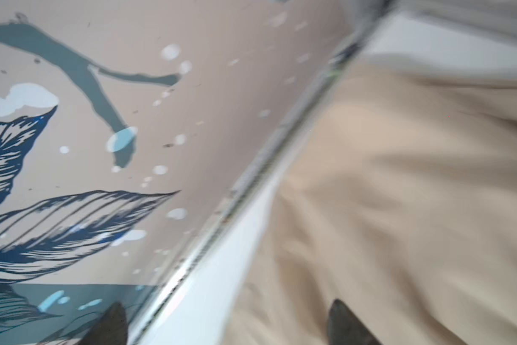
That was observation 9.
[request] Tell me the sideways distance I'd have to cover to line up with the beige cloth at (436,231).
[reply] Right 14.0 cm
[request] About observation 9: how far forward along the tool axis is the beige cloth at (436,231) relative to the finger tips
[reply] Approximately 8.2 cm
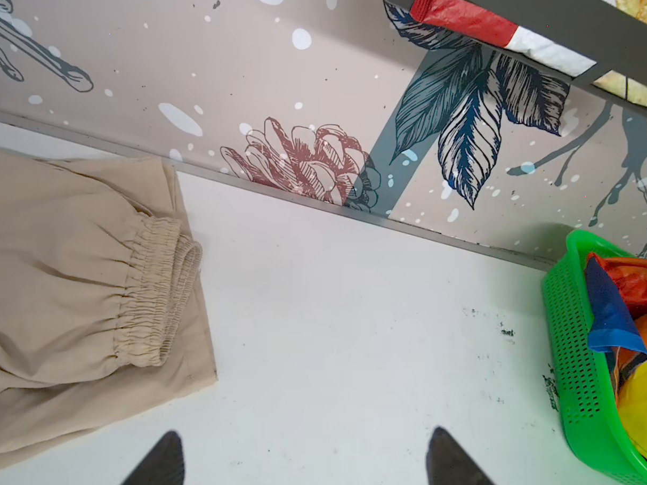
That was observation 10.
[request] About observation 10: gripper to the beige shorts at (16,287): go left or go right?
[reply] Left
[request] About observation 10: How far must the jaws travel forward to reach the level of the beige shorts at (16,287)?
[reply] Approximately 21.1 cm
